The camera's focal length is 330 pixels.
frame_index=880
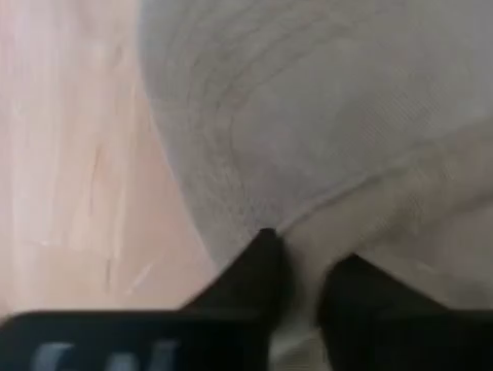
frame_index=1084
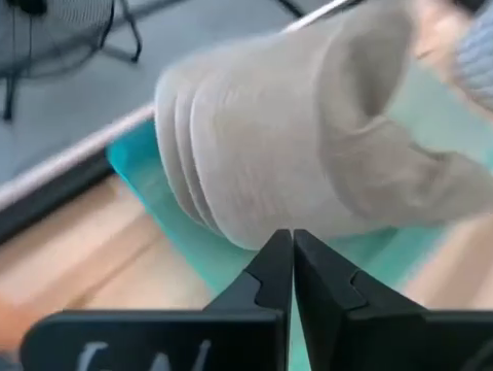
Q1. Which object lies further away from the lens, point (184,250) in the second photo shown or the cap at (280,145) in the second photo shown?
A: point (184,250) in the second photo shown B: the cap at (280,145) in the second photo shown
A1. A

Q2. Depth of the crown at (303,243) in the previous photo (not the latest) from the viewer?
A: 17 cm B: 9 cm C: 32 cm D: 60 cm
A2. B

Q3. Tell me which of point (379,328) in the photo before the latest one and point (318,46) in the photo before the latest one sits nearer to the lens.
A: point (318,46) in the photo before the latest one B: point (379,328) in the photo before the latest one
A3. B

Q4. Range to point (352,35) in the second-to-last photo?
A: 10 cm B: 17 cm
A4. A

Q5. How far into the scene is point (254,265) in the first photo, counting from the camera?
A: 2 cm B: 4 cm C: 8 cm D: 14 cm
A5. C

